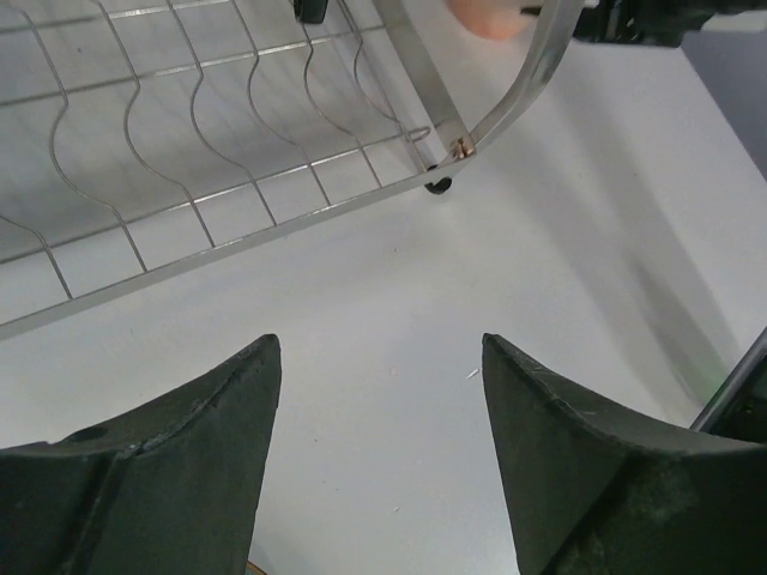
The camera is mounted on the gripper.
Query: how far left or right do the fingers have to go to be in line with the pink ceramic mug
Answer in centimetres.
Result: Right 9.9 cm.
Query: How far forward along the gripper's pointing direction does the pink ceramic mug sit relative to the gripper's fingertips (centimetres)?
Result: 36.0 cm.
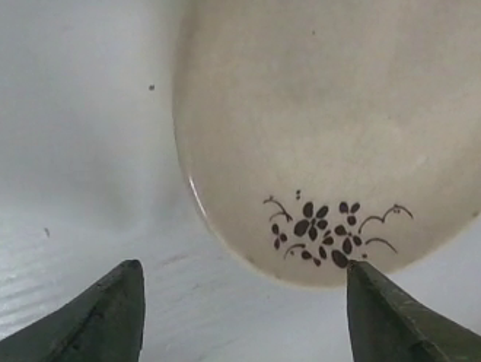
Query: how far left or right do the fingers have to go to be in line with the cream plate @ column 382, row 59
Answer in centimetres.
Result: Right 4.1 cm.
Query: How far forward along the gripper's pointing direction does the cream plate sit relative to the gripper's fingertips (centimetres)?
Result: 5.8 cm.
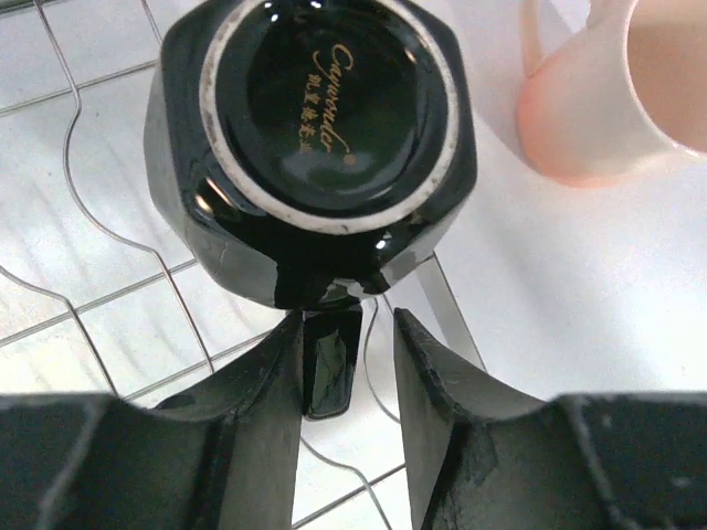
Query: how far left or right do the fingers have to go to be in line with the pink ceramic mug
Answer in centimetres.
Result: Right 11.6 cm.
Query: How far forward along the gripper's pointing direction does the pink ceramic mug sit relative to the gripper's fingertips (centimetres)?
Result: 9.2 cm.
